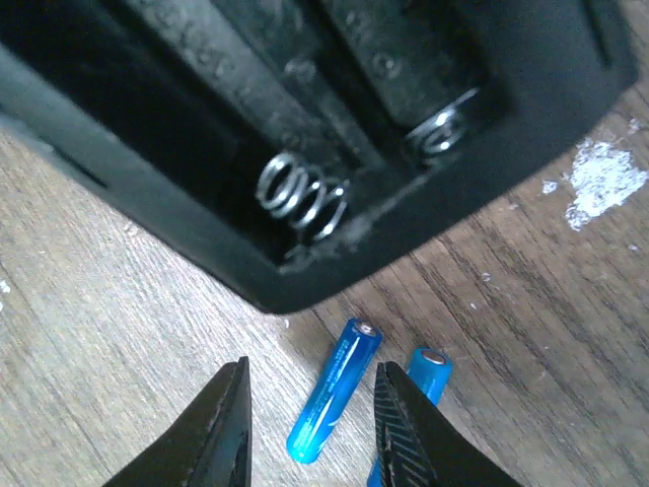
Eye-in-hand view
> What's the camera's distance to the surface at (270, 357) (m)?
The surface at (270, 357) sits about 0.118m away.
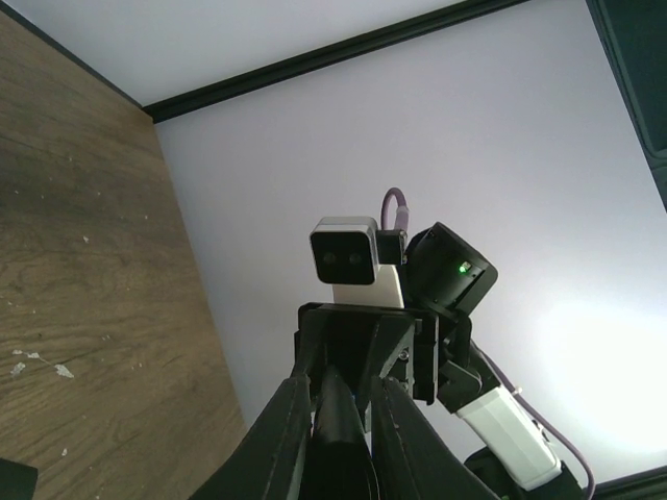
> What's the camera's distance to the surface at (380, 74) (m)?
The surface at (380, 74) sits about 0.848m away.
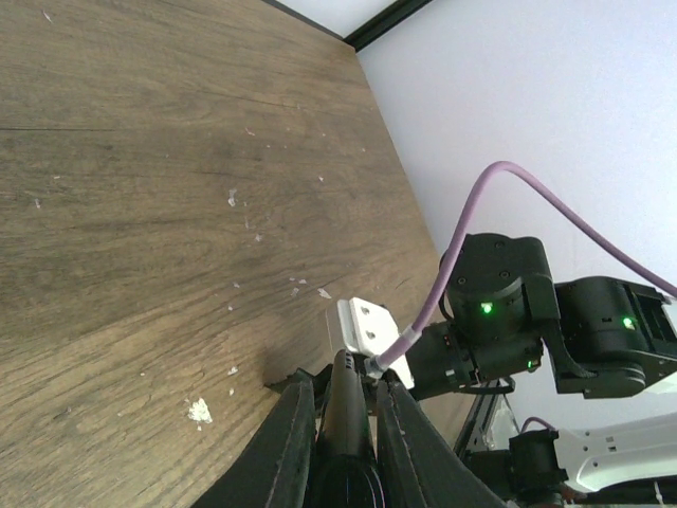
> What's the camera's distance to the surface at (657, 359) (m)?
The surface at (657, 359) sits about 0.276m away.
